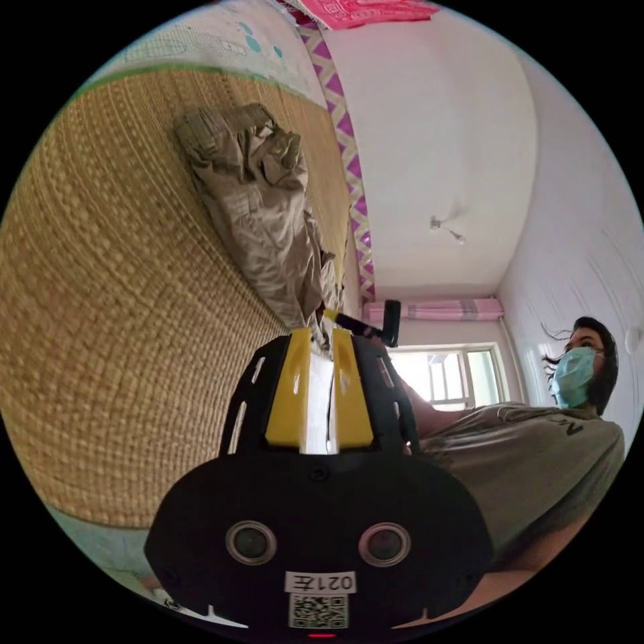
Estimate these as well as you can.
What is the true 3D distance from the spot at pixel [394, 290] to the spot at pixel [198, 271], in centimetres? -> 290.1 cm
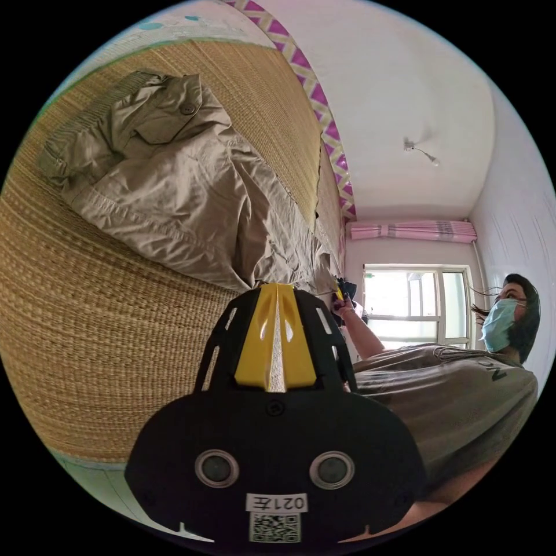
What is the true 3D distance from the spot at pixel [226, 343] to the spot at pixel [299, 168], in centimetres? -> 84.2 cm
